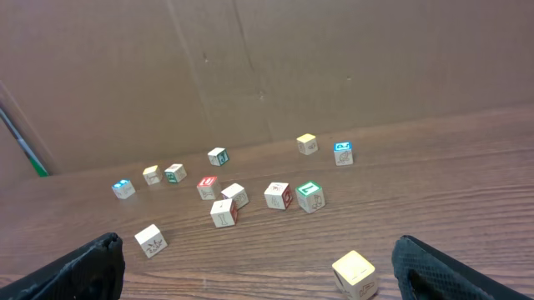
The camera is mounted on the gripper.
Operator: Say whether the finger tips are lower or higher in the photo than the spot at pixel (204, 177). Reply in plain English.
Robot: The finger tips are lower in the photo.
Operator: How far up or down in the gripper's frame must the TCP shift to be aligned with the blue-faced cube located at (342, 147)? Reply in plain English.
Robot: The gripper should go 4.9 in down.
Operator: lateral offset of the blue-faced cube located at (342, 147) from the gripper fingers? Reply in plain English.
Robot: Just about 5.3 in right.
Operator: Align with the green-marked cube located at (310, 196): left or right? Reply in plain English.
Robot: right
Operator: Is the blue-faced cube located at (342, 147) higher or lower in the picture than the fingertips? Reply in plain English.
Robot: The blue-faced cube located at (342, 147) is higher in the picture.
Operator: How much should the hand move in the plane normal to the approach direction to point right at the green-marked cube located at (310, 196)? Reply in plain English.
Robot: Go 2.5 in right and 5.8 in down.
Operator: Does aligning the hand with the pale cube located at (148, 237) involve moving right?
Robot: no
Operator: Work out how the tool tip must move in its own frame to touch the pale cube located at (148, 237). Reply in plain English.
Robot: Move the gripper 6.6 in left, 8.2 in down and 8.9 in forward.
